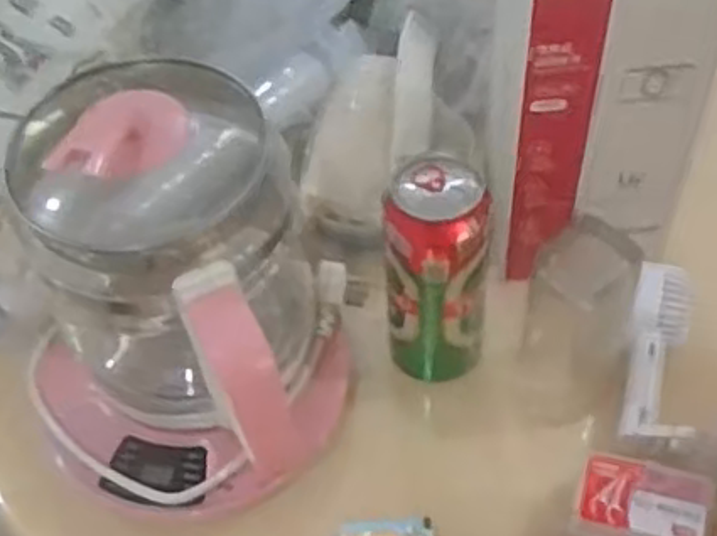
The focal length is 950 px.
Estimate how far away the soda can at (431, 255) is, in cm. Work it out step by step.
Endpoints: (437, 153), (437, 383)
Actual size ≈ 14.6 cm
Size in the image = 383 - 153 = 230 px
Distance = focal length * actual size / size in the image = 950 * 14.6 / 230 = 60.3 cm
